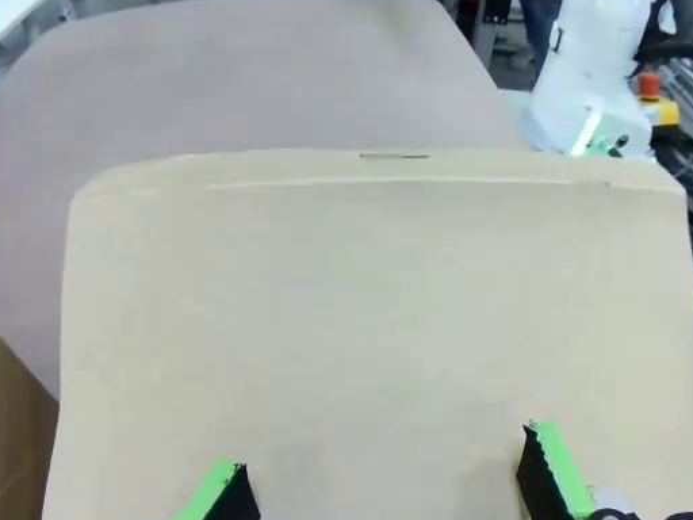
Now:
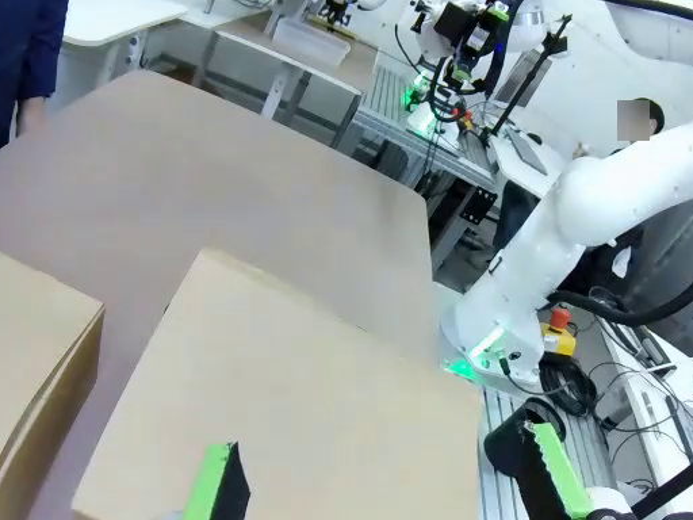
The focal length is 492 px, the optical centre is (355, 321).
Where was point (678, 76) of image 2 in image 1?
out of view
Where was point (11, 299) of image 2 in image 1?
out of view
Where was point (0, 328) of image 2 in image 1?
out of view
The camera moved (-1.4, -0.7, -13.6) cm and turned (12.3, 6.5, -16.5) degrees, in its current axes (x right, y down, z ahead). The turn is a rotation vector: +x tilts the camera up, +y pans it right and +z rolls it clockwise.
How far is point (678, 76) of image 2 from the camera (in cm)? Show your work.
In image 1: out of view, so can't triangulate
Depth ≈ 219.9 cm
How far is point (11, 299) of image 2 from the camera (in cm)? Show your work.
In image 1: out of view, so can't triangulate
Depth ≈ 24.7 cm
